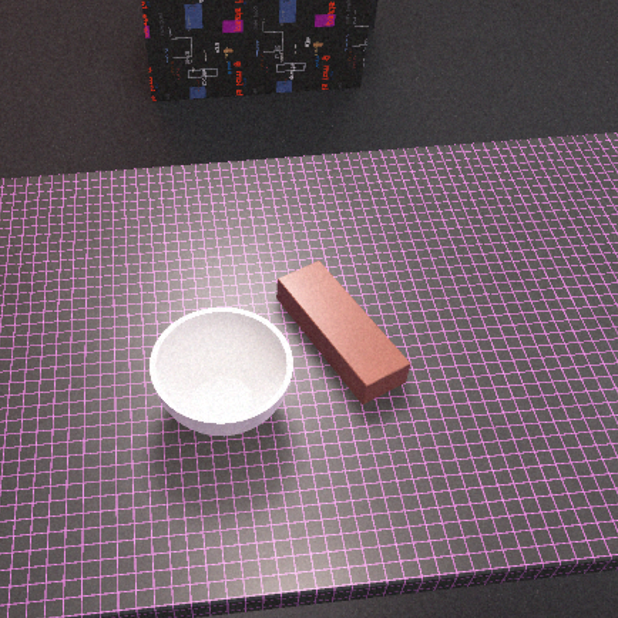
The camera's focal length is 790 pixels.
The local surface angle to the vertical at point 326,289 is 90 deg.
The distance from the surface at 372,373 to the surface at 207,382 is 0.15 metres.
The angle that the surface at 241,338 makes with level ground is 66 deg.
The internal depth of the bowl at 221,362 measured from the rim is 0.06 metres.
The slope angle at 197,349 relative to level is 59 deg.
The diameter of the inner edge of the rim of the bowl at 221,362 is 0.11 metres.
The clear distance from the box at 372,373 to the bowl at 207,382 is 0.05 metres.
